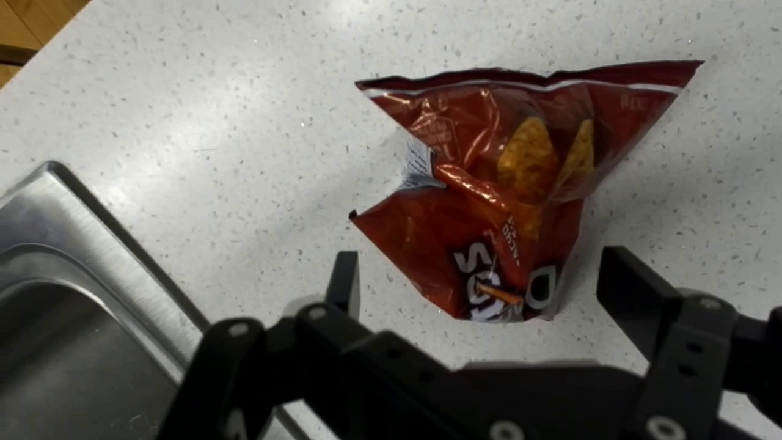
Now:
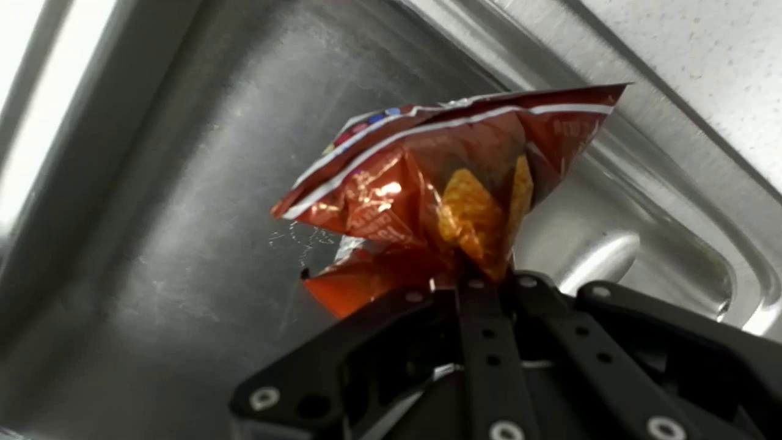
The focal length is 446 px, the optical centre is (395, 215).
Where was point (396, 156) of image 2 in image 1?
moved
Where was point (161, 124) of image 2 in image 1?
[54, 315]
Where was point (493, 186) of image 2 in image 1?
moved
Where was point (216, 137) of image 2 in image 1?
[93, 336]
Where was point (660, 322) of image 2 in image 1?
on the gripper
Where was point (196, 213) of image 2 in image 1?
[60, 382]
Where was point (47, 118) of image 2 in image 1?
out of view
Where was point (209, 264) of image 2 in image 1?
[57, 421]
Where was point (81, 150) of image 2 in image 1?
out of view
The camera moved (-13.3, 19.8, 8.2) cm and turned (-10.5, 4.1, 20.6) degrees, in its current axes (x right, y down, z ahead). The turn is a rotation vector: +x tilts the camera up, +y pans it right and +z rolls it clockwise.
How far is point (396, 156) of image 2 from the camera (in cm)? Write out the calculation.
Match in image 1: it moved, so can't triangulate
Depth by eye ≈ 13.1 cm
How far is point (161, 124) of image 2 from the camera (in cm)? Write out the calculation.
Match in image 1: (54, 315)
Lens distortion: small
Corrected for the turn = (54, 315) rotated by (10.5, -4.1, -20.6) degrees = (64, 355)
Parallax in y = 355 - 124 = 231 px
Pixels from centre = 355 - 215 = 140 px
Depth = (focal length * move down - pixels from centre * move ahead) / parallax = (446 * 19.8 - 140 * 8.2) / 231 = (8830.8 - 1148) / 231 = 7682.8 / 231 = 33.3 cm
